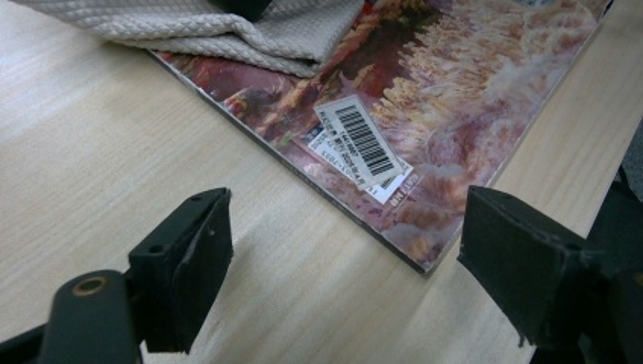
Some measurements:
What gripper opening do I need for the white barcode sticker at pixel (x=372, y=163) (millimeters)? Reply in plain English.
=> The real-world width of the white barcode sticker at pixel (x=372, y=163) is close to 19 millimeters.
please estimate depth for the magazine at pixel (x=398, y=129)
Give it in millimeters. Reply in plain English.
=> Along the camera's viewing axis, the magazine at pixel (x=398, y=129) is 132 millimeters out.
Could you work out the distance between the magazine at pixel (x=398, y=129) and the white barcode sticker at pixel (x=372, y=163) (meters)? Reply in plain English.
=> The Euclidean distance from the magazine at pixel (x=398, y=129) to the white barcode sticker at pixel (x=372, y=163) measures 0.019 meters.
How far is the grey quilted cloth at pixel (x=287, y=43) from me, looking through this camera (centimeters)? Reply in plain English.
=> In this image, the depth of the grey quilted cloth at pixel (x=287, y=43) is roughly 14.1 centimeters.
